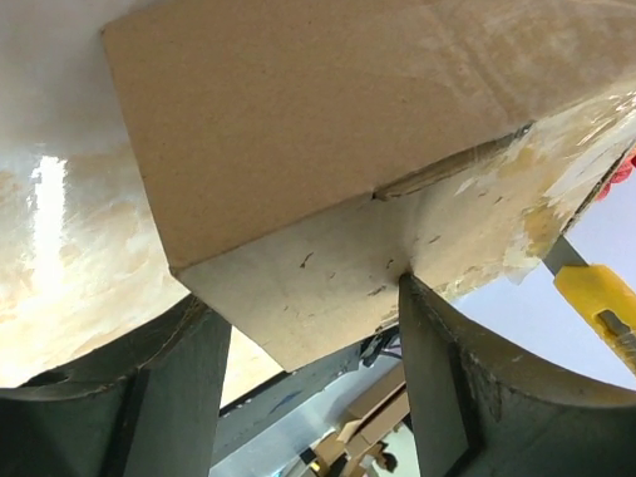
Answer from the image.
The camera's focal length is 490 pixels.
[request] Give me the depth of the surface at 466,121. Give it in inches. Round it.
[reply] Somewhere near 3 in.
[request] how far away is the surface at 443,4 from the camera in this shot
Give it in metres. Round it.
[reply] About 0.09 m.
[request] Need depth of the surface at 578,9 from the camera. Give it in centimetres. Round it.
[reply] Roughly 9 cm.
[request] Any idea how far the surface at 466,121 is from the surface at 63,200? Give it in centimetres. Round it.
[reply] It's about 10 cm.
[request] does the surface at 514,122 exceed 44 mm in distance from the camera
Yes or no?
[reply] yes
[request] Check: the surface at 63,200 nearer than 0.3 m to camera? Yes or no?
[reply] yes
